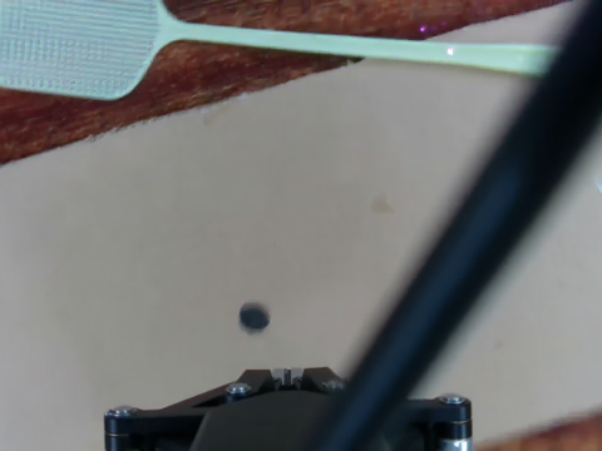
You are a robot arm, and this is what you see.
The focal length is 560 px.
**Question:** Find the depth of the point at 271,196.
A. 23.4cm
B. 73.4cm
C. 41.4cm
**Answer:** C

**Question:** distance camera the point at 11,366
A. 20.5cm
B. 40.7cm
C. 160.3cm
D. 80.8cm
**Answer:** B

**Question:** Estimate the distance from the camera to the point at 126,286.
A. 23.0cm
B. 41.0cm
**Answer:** B

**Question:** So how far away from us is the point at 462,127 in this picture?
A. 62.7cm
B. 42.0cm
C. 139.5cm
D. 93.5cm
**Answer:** B

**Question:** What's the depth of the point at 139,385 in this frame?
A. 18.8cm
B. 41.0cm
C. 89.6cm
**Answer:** B

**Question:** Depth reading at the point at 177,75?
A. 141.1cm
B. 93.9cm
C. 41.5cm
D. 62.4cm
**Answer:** C

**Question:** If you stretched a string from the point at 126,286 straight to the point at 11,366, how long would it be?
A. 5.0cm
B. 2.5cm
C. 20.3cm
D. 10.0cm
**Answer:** D

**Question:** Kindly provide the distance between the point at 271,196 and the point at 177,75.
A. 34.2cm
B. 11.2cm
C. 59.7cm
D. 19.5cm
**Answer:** B

